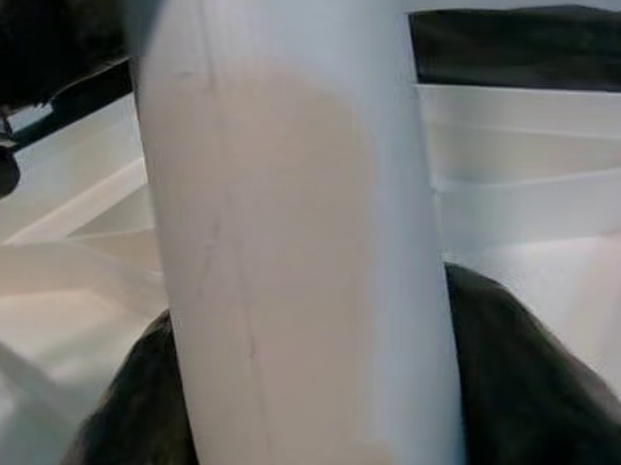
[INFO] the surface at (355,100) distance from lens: 2.3 inches
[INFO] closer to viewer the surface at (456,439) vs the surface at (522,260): the surface at (456,439)
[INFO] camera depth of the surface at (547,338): 2.6 inches
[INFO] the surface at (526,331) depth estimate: 2.6 inches
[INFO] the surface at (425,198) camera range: 2.6 inches
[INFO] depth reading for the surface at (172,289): 2.5 inches
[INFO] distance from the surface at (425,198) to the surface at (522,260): 8.2 inches
